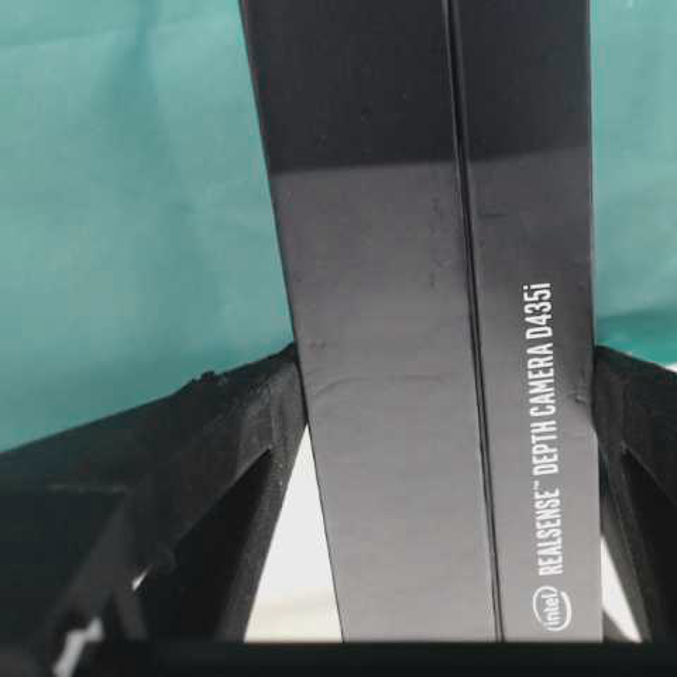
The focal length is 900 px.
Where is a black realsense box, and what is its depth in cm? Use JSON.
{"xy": [425, 123], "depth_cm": 13.7}
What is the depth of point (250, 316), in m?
0.501
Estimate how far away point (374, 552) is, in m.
0.168
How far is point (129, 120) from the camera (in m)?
0.437
